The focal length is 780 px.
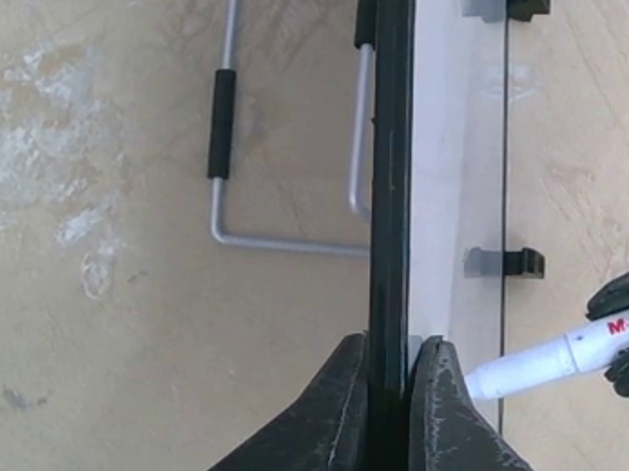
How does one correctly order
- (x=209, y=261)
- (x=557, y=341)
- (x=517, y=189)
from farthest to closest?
(x=517, y=189) > (x=209, y=261) > (x=557, y=341)

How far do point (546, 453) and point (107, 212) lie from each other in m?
0.262

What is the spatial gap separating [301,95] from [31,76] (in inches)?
4.82

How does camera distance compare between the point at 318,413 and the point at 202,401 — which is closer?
the point at 318,413

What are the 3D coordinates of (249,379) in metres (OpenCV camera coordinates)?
(-0.029, 0.068, 0.379)

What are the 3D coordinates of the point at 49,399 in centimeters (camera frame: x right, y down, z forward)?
(-11.2, 7.0, 35.6)

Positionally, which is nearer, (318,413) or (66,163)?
(318,413)

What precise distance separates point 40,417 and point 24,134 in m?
0.123

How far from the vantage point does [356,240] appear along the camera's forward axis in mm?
400

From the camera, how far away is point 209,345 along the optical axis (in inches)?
14.80

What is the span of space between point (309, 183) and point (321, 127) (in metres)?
0.030

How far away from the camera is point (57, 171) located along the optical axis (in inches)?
14.39

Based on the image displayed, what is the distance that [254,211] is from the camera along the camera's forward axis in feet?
1.271

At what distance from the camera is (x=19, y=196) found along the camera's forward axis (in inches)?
14.21

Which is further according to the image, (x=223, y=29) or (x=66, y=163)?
(x=223, y=29)

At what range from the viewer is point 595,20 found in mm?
456

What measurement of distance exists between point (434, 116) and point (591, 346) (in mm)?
59

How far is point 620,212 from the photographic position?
448 millimetres

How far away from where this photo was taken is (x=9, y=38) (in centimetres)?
36.6

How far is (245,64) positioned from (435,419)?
0.317 meters

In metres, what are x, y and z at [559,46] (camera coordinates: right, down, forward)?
(0.146, -0.113, 0.446)

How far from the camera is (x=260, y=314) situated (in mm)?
384

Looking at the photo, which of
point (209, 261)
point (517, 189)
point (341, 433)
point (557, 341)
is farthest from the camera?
point (517, 189)
